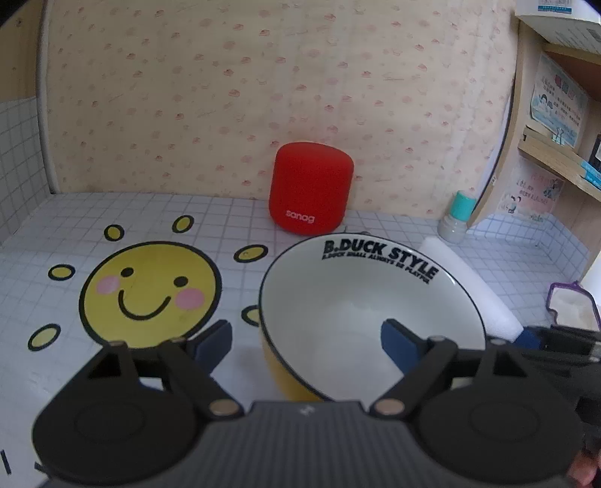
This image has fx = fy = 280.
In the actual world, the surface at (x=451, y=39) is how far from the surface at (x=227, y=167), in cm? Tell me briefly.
Estimated: 30.1 centimeters.
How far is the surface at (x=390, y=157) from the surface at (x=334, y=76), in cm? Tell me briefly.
Looks like 11.6 centimeters.
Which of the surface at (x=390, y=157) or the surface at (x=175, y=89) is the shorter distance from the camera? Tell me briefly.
The surface at (x=175, y=89) is closer.
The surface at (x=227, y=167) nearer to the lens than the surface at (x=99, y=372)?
no
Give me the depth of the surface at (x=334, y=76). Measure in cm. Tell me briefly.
That's 23.9 centimeters.
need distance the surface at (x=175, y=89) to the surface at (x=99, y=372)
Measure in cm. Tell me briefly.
They're about 27.8 centimeters apart.
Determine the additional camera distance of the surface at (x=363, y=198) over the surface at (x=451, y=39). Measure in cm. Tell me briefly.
Just about 13.7 centimeters.
